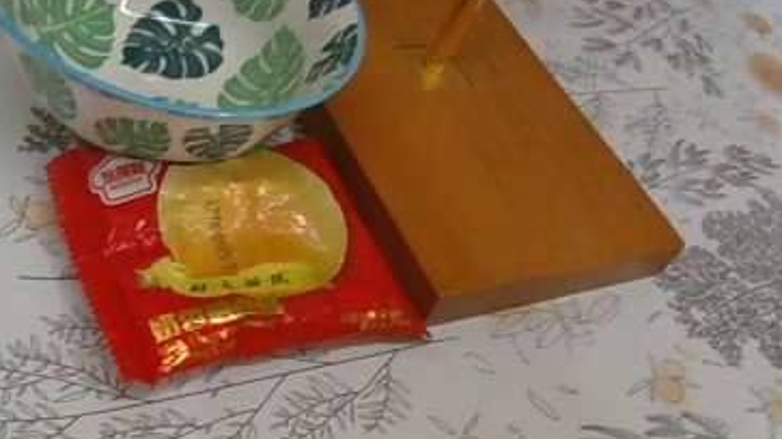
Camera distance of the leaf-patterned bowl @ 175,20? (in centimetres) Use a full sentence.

In this image, the depth of the leaf-patterned bowl @ 175,20 is roughly 30.8 cm.

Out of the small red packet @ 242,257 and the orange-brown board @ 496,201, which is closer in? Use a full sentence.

Looking at the small red packet @ 242,257 and the orange-brown board @ 496,201, the camera sits closer to the small red packet.

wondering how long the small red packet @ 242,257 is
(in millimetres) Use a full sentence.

The longest side of the small red packet @ 242,257 is approximately 93 mm.

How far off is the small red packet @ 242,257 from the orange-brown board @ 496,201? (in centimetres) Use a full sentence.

The 3D distance between the orange-brown board @ 496,201 and the small red packet @ 242,257 comes to 10.1 cm.

